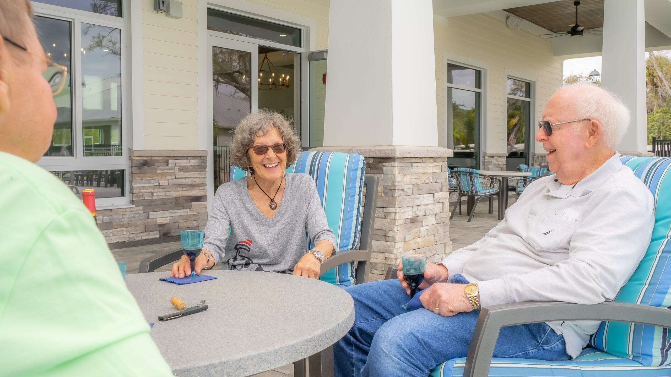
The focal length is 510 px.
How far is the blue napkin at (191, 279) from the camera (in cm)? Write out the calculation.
Opposite edges: (160, 280), (215, 277)
Real span: about 16.6 cm
Apparent span = sqrt((215 - 160)^2 + (280 - 277)^2) = 55 px
Distance = focal length * real span / apparent span = 510 * 16.6 / 55 = 153.9 cm
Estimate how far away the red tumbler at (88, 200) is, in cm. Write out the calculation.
Opposite edges: (91, 188), (92, 216)
Real span: about 7.9 cm
Apparent span = sqrt((92 - 91)^2 + (216 - 188)^2) = 28 px
Distance = focal length * real span / apparent span = 510 * 7.9 / 28 = 143.9 cm
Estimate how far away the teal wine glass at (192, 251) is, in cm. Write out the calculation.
Opposite edges: (191, 229), (191, 278)
Real span: about 15.5 cm
Apparent span = 278 - 229 = 49 px
Distance = focal length * real span / apparent span = 510 * 15.5 / 49 = 161.3 cm
